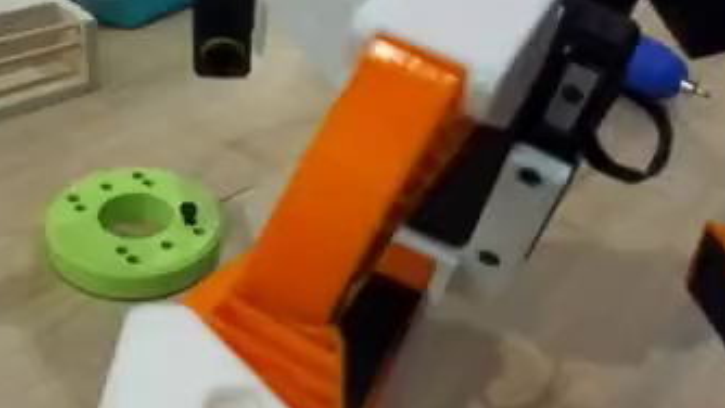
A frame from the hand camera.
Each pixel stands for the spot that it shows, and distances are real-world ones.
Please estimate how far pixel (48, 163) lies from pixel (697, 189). Around 42.0 centimeters, point to point.
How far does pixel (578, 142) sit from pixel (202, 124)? My estimate is 33.5 centimeters.
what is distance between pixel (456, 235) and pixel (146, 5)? Straight line: 43.7 centimeters.
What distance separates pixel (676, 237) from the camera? The camera is 49.5 centimeters from pixel (676, 237).
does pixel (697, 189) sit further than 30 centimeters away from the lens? Yes.
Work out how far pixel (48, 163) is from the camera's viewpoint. Looks like 45.7 centimeters.
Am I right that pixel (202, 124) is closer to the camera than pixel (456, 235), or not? No.
